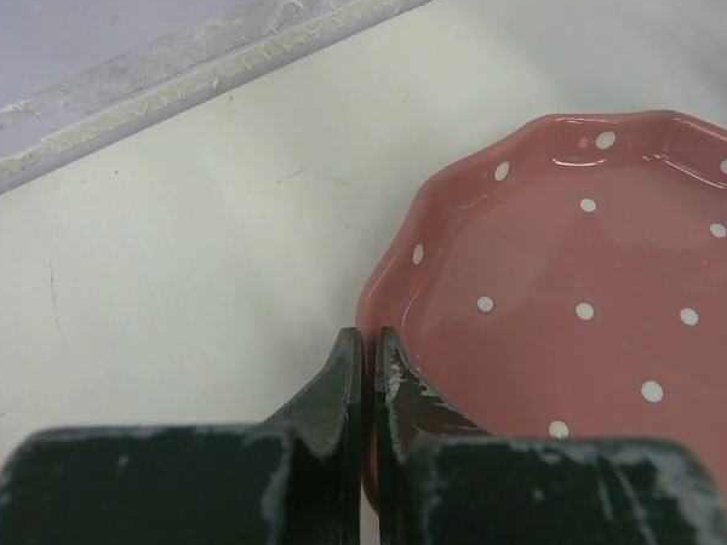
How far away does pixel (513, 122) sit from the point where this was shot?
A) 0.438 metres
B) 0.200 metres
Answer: B)
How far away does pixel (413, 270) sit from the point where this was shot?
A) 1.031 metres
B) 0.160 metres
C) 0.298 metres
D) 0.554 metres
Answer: B)
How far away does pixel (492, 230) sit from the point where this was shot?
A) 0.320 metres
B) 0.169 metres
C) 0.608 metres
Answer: B)
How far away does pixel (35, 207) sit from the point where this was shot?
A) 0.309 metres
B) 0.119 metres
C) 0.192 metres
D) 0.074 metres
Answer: C)
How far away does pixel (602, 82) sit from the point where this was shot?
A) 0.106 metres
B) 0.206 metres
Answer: B)
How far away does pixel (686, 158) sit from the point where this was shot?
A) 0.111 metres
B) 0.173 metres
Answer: B)
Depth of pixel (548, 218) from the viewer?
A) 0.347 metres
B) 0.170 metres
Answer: B)
